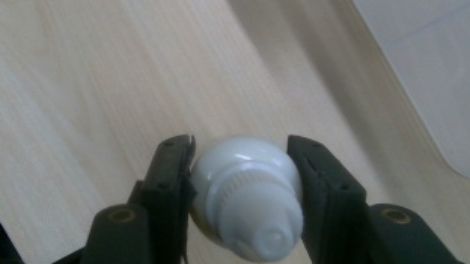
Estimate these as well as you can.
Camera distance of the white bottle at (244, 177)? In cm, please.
around 7.8 cm
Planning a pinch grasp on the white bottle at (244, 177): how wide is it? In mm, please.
around 27 mm
